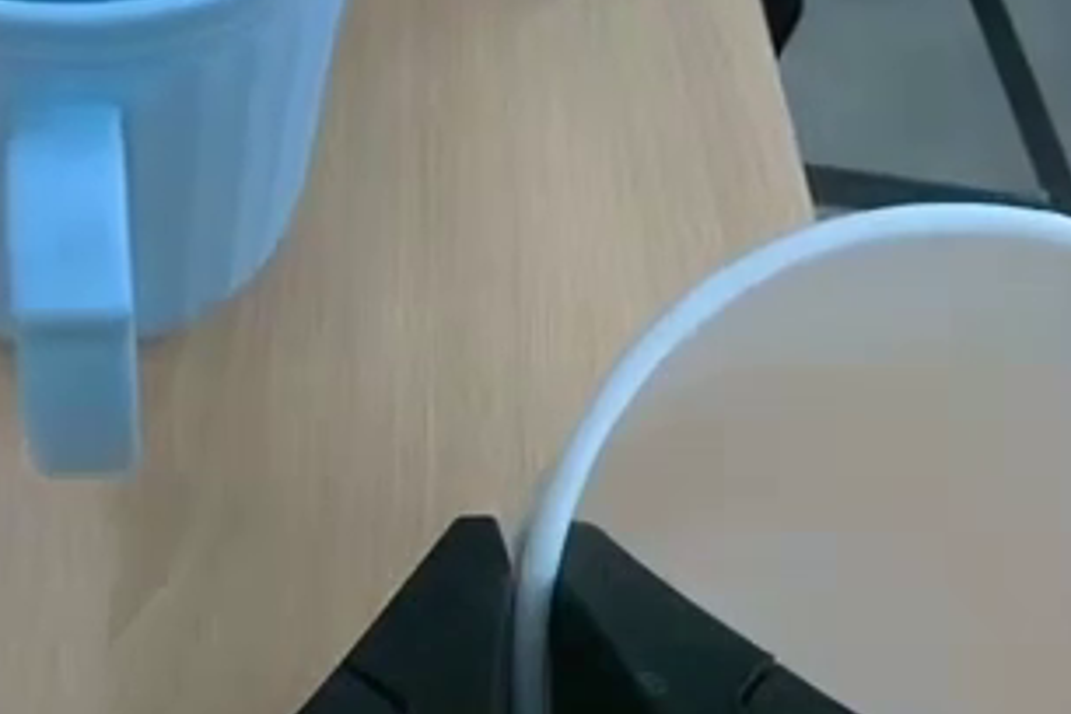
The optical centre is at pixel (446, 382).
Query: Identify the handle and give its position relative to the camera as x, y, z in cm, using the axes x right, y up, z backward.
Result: (-4.3, 2.6, -13.2)
